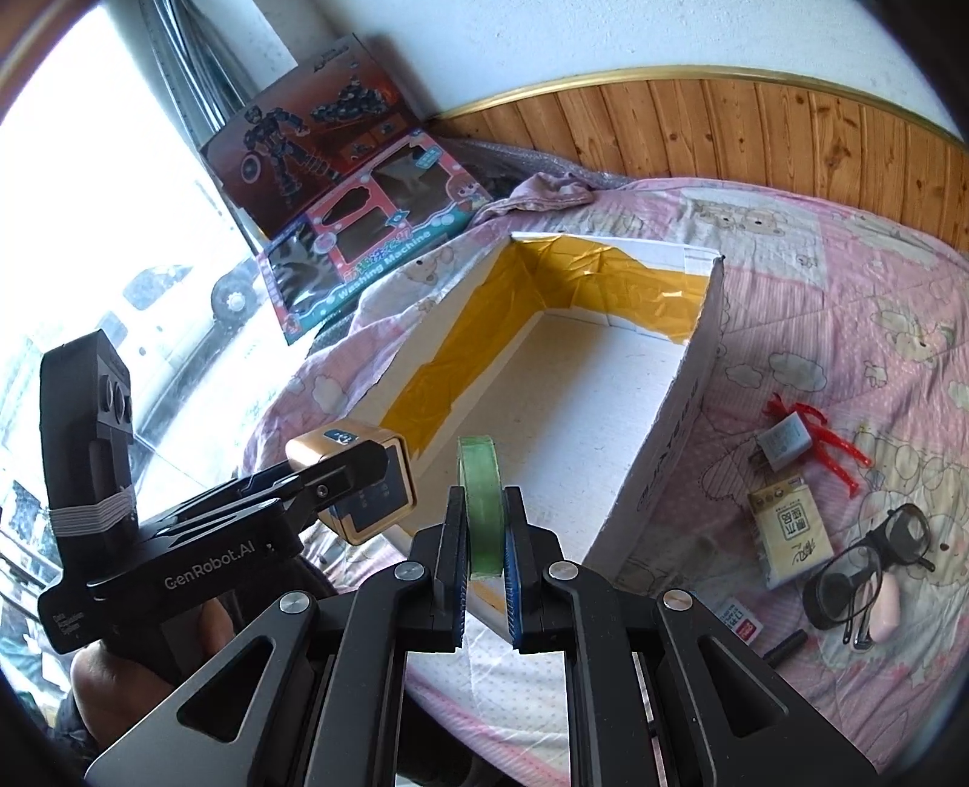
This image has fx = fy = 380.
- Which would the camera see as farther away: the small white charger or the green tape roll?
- The small white charger.
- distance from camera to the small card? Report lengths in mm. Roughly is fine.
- 180 mm.
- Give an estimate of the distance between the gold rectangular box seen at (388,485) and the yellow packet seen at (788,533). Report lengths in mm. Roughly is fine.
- 265 mm.
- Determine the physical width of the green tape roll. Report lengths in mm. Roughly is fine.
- 11 mm.
